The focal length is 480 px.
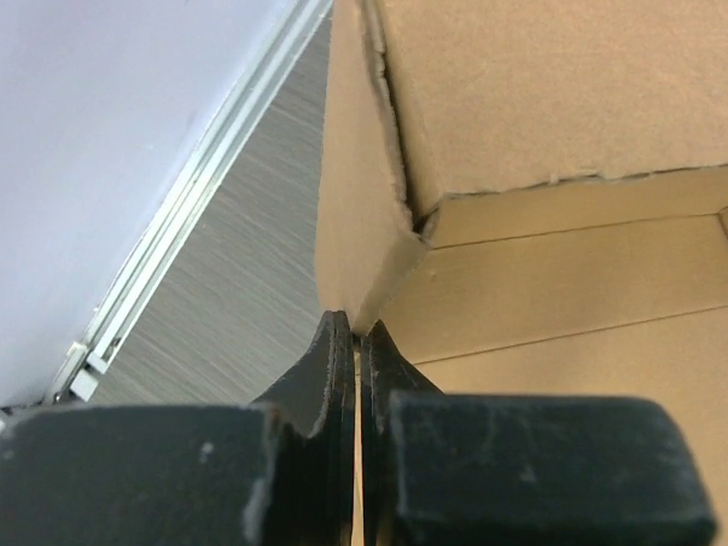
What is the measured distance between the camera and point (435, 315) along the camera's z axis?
0.815ft

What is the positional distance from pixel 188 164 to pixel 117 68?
0.12 m

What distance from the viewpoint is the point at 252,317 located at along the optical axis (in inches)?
14.99

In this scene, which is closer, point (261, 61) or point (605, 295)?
point (605, 295)

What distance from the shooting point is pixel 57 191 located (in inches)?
14.26

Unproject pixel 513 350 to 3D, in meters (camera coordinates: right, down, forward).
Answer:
(0.080, 0.042, 0.253)

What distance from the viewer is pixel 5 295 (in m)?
0.37

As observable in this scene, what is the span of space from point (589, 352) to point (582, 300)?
0.095 ft

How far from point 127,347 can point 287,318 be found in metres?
0.15

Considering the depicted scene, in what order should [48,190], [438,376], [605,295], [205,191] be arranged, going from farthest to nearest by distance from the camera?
1. [205,191]
2. [48,190]
3. [605,295]
4. [438,376]

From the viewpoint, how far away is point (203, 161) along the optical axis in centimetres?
43.7

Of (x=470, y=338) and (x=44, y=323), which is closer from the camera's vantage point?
(x=470, y=338)

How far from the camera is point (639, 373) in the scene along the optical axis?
26.3cm

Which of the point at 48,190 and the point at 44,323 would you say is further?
the point at 44,323

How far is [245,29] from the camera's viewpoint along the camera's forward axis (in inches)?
17.10

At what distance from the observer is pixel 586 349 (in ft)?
0.85

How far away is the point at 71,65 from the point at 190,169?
5.56 inches

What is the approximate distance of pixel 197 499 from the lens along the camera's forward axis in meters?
0.03

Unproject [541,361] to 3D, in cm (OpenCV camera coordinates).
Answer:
(9.6, 4.8, 25.5)

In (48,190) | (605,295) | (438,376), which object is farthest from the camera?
(48,190)

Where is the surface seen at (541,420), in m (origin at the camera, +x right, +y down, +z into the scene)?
(0.013, 0.011, 0.034)

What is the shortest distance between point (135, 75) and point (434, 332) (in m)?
0.30

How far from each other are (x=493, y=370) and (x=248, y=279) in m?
0.22
